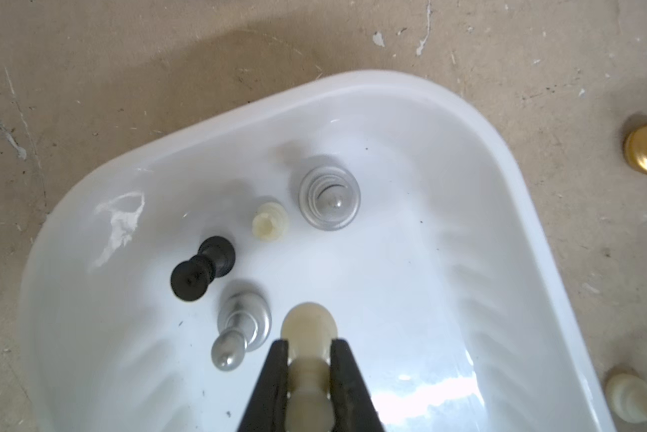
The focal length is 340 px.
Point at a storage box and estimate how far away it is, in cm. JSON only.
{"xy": [484, 165], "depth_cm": 11.0}
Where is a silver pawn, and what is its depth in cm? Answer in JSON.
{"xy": [241, 331], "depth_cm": 13.7}
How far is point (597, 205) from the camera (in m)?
0.17
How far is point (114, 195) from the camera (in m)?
0.11
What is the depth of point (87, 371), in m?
0.11
